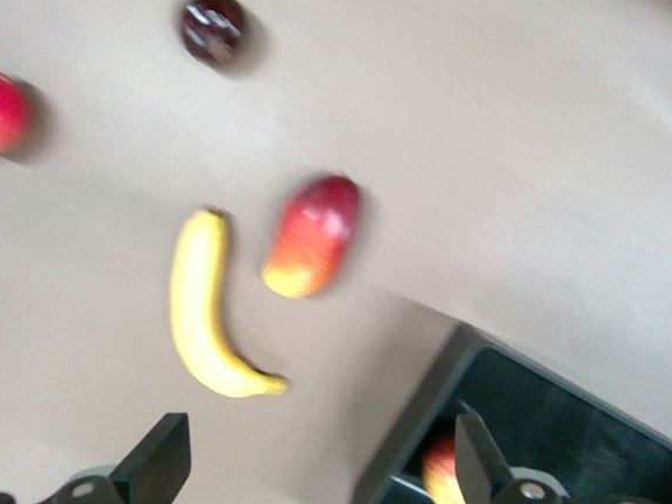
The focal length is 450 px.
The z-distance from the camera to the spot at pixel (405,128) is 43 centimeters.
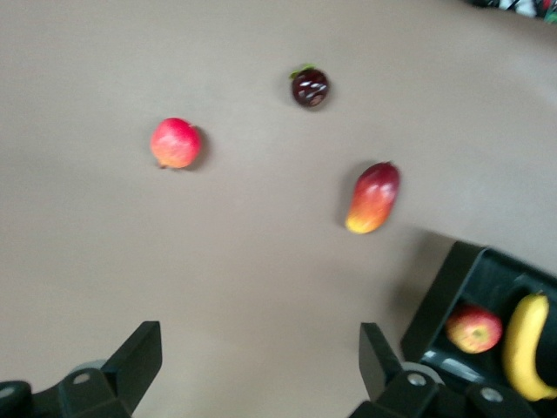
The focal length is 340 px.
The z-distance from the camera to the spot at pixel (30,225) is 63 centimeters.
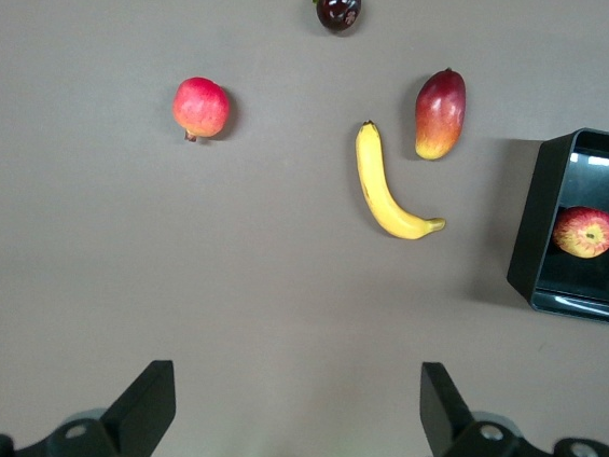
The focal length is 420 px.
The z-distance from the camera to the spot at pixel (309,27) is 60 centimeters.
